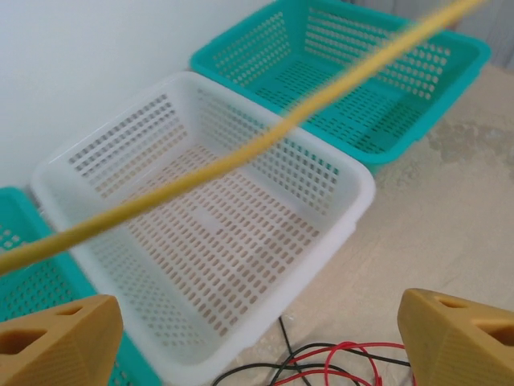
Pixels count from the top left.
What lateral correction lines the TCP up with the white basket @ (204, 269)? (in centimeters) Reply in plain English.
The TCP must translate sideways to align with the white basket, by 6.4 centimeters left.

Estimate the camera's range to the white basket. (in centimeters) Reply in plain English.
The white basket appears at a camera distance of 38.7 centimeters.

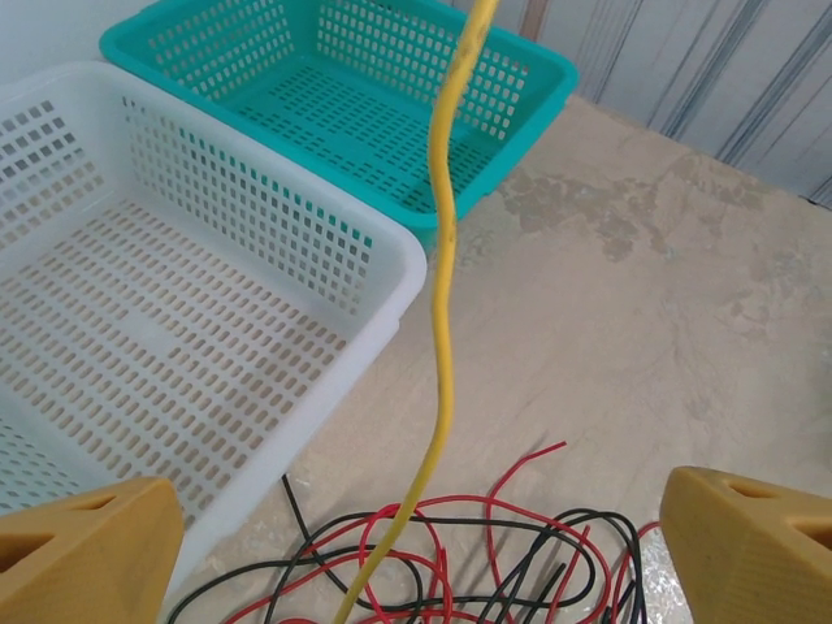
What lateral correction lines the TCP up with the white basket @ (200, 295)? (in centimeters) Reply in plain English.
The TCP must translate sideways to align with the white basket, by 17.2 centimeters left.

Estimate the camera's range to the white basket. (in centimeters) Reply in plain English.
The white basket appears at a camera distance of 40.7 centimeters.

